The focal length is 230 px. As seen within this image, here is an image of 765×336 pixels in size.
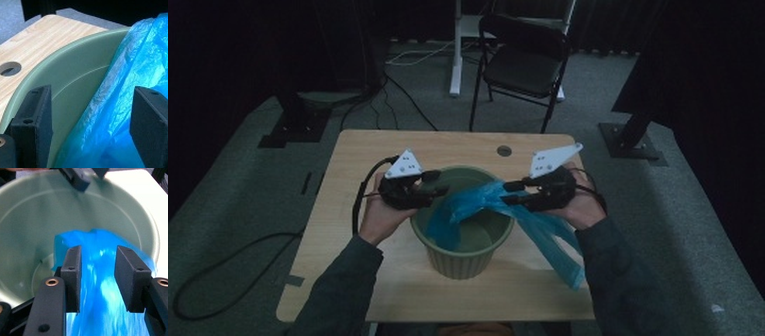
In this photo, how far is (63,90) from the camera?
0.19 metres

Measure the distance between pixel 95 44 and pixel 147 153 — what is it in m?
0.12

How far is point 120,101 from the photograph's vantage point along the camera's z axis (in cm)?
15.4

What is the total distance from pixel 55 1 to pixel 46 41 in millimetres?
1082

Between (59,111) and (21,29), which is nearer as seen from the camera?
(59,111)

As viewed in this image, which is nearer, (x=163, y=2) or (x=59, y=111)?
(x=59, y=111)

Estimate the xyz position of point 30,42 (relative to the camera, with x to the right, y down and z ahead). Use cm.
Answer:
(-13.0, -9.8, 55.5)

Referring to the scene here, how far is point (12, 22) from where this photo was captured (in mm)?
1880

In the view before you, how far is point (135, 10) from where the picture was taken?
1366 mm

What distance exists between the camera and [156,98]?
0.303 ft

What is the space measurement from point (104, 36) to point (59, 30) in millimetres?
420

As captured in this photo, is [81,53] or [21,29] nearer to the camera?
[81,53]

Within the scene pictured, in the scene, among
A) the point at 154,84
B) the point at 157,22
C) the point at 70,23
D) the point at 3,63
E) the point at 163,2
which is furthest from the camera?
the point at 163,2

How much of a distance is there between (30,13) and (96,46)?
4.757ft

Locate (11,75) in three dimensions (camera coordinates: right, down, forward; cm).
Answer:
(-14.9, -1.6, 46.7)

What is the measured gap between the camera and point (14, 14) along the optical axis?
198.4cm

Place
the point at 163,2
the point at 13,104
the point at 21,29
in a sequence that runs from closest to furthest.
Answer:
1. the point at 13,104
2. the point at 163,2
3. the point at 21,29

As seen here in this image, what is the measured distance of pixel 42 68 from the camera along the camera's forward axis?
16.6cm

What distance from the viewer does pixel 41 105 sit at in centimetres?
8.6

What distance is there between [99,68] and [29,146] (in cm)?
14.1

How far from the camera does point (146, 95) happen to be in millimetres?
95

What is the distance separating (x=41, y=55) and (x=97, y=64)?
335 mm

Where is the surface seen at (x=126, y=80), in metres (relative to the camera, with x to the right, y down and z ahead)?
(0.030, -0.002, 0.166)
